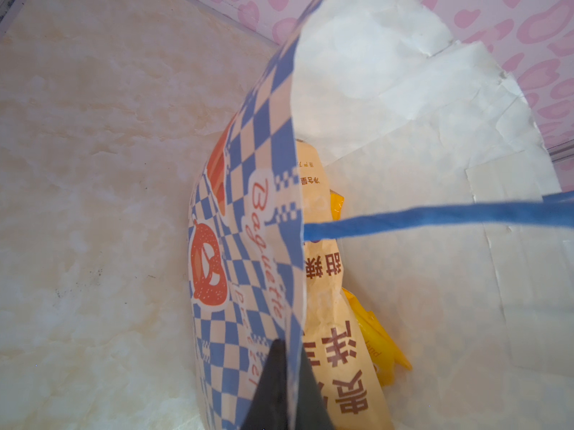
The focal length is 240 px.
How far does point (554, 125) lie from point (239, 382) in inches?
35.52

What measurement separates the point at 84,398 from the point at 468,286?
1.238ft

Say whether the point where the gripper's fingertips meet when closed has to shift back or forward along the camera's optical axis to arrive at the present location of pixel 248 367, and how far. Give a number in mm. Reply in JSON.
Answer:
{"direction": "forward", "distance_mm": 38}

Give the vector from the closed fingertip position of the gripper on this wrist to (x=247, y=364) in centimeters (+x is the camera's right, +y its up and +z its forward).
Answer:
(-2.1, -2.7, 3.9)

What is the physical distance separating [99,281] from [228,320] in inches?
7.93

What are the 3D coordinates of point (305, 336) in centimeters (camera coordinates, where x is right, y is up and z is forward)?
(1.4, -8.9, 18.9)

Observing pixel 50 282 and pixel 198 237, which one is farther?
pixel 50 282

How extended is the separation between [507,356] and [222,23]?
22.20 inches

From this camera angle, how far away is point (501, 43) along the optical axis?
45.6 cm

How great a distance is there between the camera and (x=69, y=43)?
311mm

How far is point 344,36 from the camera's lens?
108 millimetres

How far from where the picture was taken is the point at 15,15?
0.293 m

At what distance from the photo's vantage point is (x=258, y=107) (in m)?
0.085

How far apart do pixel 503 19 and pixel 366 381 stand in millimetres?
591

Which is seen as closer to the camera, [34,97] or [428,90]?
[428,90]

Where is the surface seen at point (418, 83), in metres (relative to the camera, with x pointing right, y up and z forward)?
(0.084, 0.078, 0.154)

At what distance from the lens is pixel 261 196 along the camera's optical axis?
8.6 centimetres

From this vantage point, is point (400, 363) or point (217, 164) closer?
point (217, 164)

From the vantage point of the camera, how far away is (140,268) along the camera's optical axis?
0.929 feet

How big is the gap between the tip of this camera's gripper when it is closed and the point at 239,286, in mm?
45

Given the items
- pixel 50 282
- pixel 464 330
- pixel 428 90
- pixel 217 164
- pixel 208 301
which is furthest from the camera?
pixel 50 282

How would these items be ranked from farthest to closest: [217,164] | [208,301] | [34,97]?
[34,97] → [208,301] → [217,164]

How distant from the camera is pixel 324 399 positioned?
0.187 m

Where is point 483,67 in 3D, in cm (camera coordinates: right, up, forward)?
(11.1, 7.8, 13.6)

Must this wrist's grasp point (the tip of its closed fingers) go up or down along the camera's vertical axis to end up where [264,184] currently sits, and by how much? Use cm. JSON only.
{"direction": "up", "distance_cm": 6.1}

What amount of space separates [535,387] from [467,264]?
0.090 m

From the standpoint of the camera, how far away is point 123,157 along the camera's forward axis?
30.4 centimetres
